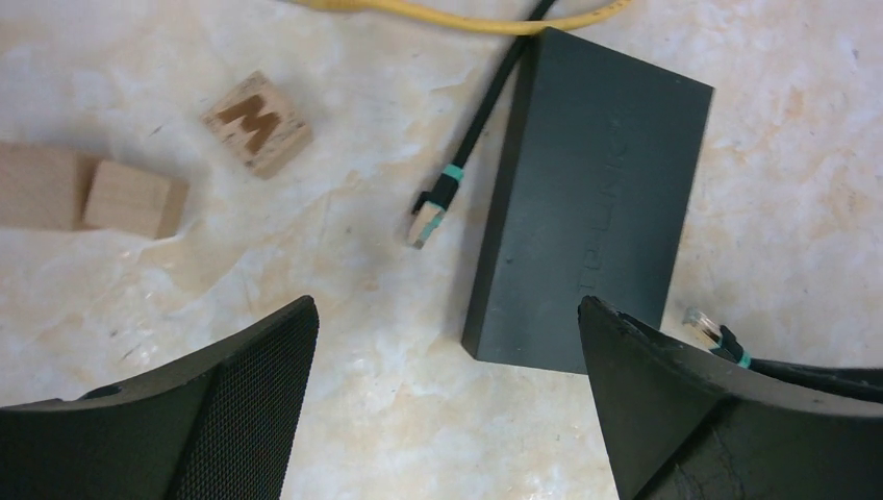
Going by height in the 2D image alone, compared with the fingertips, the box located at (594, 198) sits higher.
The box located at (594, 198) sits 0.11 m from the gripper's fingertips.
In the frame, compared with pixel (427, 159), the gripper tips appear lower.
